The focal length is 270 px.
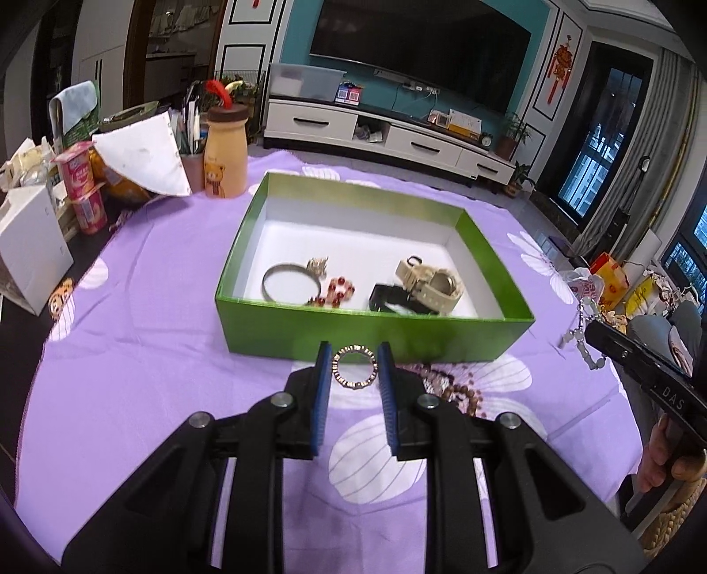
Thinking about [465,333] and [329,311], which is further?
[465,333]

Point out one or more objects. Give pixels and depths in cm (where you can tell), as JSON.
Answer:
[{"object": "cream plastic wristwatch", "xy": [431, 279]}, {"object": "small gold-toned trinket", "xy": [319, 264], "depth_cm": 29.4}, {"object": "purple flowered cloth", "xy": [155, 353], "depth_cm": 18.4}, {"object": "plain silver metal bangle", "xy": [290, 281]}, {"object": "black strap", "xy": [386, 299], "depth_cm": 27.4}]

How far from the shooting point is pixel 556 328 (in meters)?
0.338

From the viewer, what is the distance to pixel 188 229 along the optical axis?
0.995 feet

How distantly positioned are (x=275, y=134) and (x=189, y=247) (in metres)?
1.661

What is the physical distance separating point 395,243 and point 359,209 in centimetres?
7.1

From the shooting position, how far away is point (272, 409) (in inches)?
2.93

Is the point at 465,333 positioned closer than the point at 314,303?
Yes

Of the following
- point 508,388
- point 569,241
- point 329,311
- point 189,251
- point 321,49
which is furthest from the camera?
point 569,241

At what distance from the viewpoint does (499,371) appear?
26.0 cm

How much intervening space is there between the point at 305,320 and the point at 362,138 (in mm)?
1885

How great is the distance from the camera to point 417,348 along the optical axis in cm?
22.2

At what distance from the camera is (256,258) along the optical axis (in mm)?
295

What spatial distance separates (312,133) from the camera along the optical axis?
5.383 ft

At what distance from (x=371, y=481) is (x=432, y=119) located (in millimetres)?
2327

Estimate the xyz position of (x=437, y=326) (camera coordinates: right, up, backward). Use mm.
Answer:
(65, -36, -200)

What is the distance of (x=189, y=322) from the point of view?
0.217 m

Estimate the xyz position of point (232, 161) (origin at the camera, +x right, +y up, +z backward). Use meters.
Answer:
(-0.177, 0.172, -0.341)
